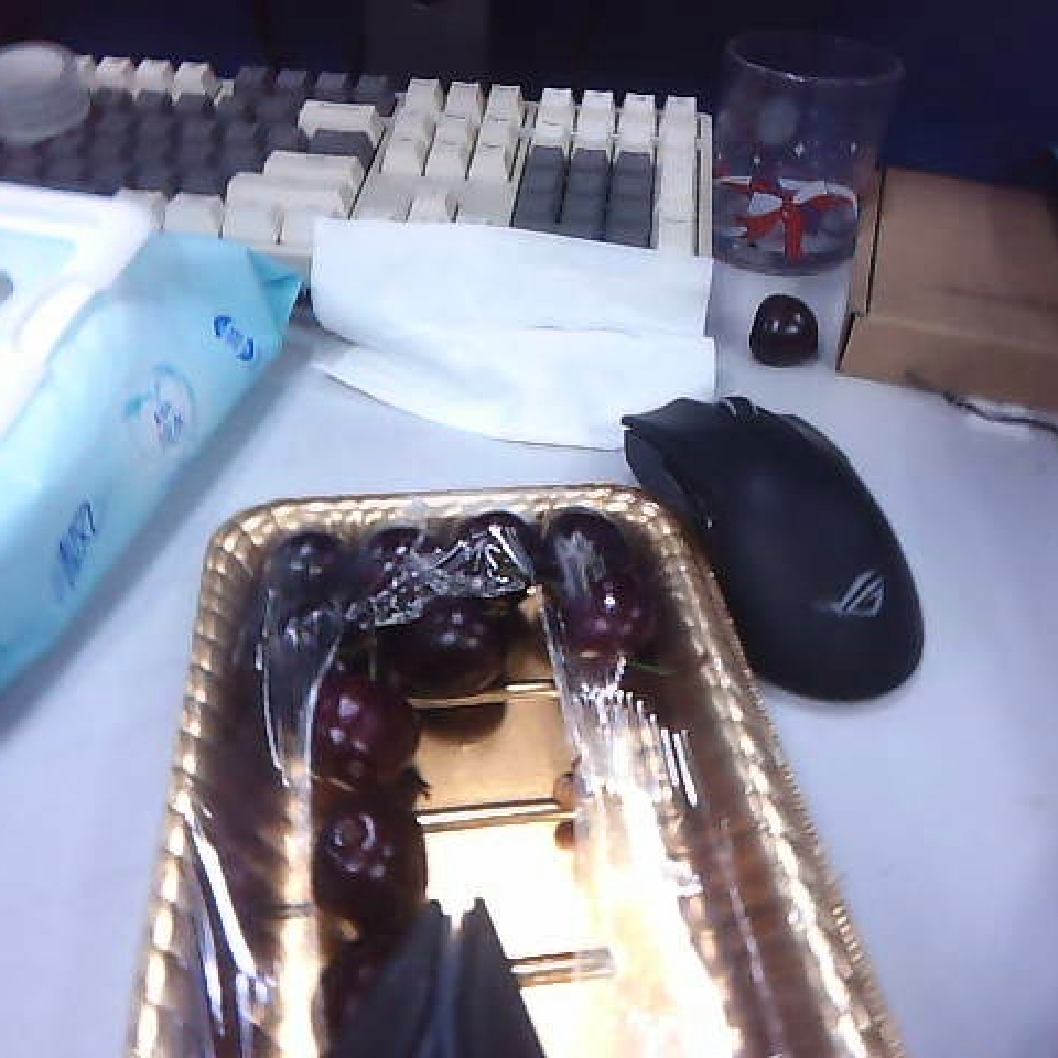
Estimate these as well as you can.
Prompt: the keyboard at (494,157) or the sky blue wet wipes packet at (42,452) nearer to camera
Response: the sky blue wet wipes packet

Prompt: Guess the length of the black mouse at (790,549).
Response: about 0.110 m

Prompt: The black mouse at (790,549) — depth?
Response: about 0.283 m

